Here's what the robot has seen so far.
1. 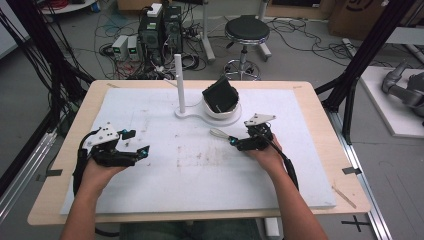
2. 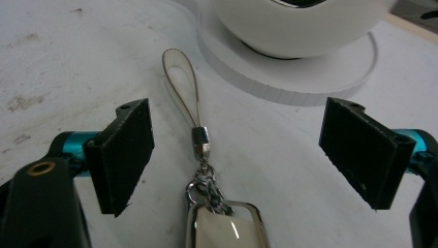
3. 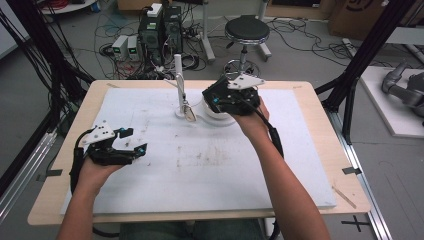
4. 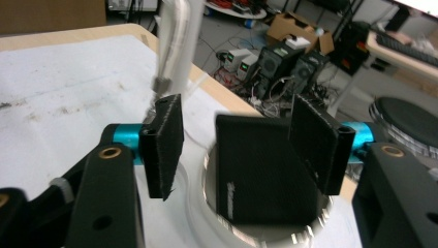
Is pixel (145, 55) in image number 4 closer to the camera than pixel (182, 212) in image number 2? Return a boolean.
false
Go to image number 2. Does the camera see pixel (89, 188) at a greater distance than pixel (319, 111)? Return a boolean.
false
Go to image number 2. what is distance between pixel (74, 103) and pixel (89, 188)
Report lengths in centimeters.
6.9 centimetres
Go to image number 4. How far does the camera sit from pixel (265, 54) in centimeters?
144.5 centimetres
